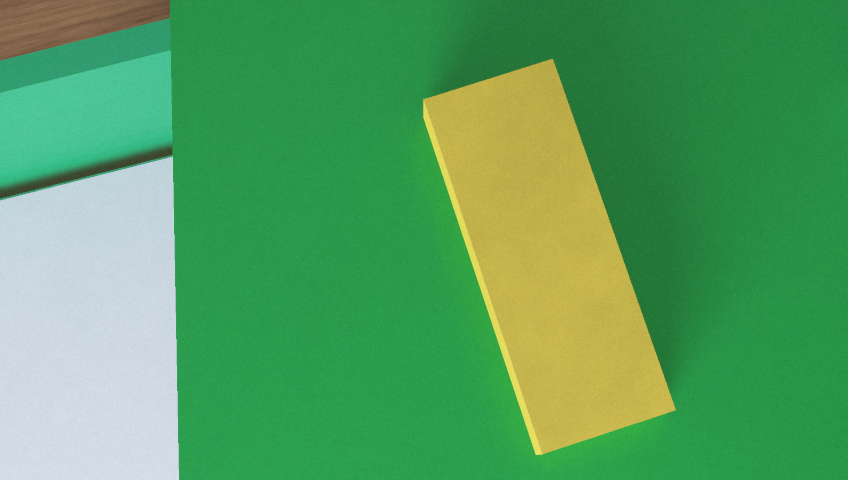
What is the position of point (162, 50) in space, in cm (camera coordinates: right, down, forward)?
(-16.1, -11.7, 88.1)

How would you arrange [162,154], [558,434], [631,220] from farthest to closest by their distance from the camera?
[162,154] > [631,220] > [558,434]

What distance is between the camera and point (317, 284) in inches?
22.73

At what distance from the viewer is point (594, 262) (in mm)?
550

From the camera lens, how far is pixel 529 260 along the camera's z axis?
0.55 m

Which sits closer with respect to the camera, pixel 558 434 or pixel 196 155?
pixel 558 434

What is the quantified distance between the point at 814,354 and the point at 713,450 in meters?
0.06

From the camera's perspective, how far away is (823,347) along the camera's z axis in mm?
574

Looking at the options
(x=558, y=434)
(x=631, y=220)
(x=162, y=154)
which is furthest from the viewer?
(x=162, y=154)

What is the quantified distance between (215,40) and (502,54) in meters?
0.12

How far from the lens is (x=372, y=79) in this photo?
59.1 centimetres

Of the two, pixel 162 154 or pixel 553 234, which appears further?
pixel 162 154

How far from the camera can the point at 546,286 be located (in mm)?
548

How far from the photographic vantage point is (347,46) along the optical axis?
59.3 cm

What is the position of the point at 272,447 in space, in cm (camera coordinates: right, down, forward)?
(-6.0, 8.2, 56.7)

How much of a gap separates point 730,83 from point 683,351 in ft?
0.37

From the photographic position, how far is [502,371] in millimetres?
572

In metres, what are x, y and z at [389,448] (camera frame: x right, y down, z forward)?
(-0.014, 0.083, 0.567)

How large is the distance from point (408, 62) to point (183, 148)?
0.324 ft

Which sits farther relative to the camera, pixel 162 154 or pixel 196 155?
pixel 162 154

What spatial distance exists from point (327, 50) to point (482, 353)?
0.14 m

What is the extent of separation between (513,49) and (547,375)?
0.14 meters

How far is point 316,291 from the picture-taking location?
0.58 metres
